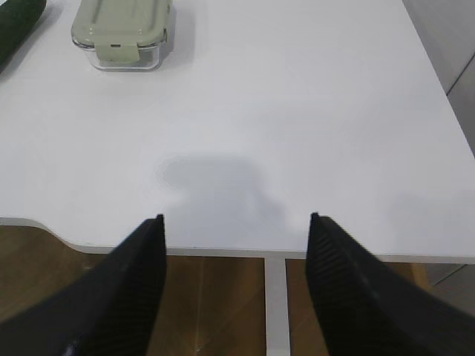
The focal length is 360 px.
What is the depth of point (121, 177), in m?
0.359
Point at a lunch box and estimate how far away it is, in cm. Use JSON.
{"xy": [122, 31], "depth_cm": 40.3}
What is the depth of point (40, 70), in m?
0.441
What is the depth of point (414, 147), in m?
0.401
